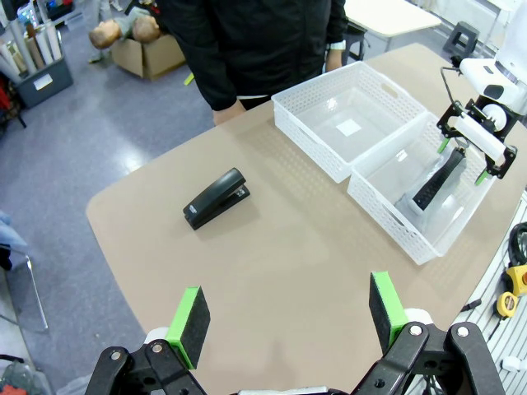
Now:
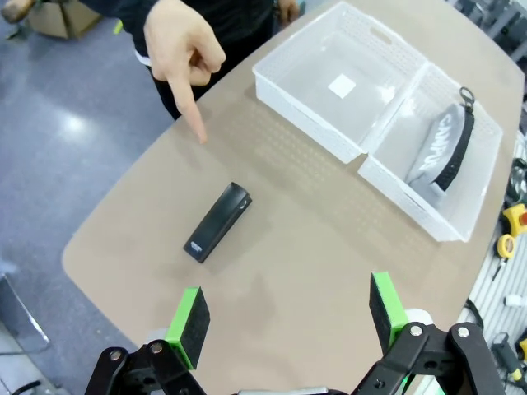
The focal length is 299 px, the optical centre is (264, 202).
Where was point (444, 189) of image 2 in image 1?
[422, 208]
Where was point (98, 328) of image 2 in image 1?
[98, 332]
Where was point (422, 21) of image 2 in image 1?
[439, 89]
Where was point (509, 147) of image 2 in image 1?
[510, 200]
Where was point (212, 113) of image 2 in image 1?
[238, 130]
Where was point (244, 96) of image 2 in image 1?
[266, 123]
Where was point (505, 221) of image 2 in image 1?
[508, 281]
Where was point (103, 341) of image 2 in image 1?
[99, 345]
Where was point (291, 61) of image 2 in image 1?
[308, 102]
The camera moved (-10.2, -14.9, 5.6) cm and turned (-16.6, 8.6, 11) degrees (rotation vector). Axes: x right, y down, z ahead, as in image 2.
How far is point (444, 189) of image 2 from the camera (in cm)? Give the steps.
In image 1: (422, 208)
Lens distortion: too large to triangulate
Depth by eye ≈ 41.3 cm
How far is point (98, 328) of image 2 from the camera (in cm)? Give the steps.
In image 1: (98, 332)
Lens distortion: too large to triangulate
Depth by eye ≈ 113.7 cm
